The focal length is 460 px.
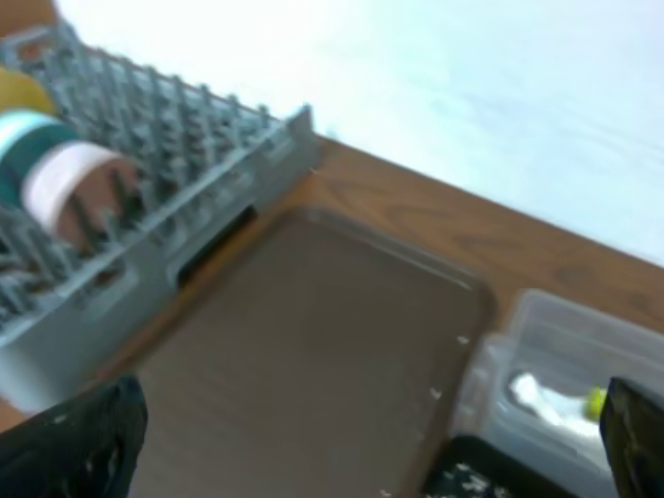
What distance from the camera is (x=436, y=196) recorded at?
671mm

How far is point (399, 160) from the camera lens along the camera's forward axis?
2.345 ft

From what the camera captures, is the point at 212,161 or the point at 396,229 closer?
the point at 396,229

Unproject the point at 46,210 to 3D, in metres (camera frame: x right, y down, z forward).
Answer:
(-0.281, -0.038, 0.478)

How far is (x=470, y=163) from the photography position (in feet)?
2.122

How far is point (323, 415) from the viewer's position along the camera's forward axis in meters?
0.437

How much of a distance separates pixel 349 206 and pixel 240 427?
33.3 centimetres

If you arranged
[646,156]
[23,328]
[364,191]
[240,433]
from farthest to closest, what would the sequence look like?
[364,191], [646,156], [240,433], [23,328]

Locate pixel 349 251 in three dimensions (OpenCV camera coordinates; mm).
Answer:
(23, 3, 584)

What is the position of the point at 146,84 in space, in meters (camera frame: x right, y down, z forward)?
(-0.291, -0.259, 0.750)

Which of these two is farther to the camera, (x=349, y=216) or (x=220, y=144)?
(x=220, y=144)

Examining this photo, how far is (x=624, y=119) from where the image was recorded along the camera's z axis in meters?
0.503

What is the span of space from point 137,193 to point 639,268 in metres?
0.657

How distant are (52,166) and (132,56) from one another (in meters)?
0.531

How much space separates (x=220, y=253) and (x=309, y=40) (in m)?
0.342

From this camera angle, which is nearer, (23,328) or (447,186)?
(23,328)

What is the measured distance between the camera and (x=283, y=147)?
628 millimetres

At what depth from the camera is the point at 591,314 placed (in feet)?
1.317

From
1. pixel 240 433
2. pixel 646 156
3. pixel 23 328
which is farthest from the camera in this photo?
pixel 646 156

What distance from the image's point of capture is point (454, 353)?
484 millimetres

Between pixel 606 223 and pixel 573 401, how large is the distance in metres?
0.274

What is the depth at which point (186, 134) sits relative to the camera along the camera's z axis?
0.696 m

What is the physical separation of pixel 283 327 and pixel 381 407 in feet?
0.445
